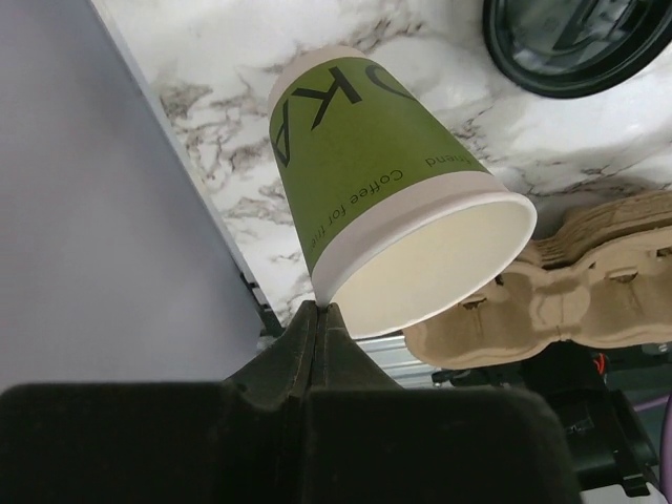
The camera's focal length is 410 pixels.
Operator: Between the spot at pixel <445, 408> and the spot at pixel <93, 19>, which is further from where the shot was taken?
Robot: The spot at pixel <93, 19>.
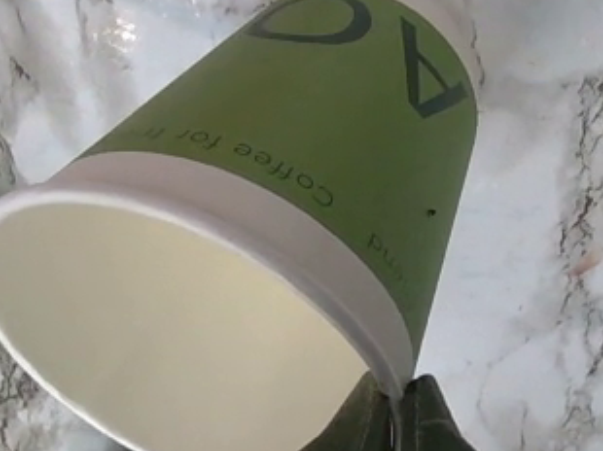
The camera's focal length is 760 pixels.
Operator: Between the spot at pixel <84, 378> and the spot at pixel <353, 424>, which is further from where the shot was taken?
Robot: The spot at pixel <84, 378>.
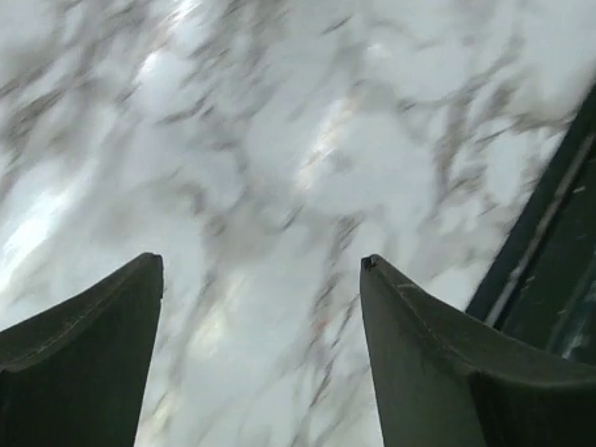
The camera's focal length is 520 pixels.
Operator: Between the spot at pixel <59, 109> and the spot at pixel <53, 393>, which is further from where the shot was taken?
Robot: The spot at pixel <59, 109>.
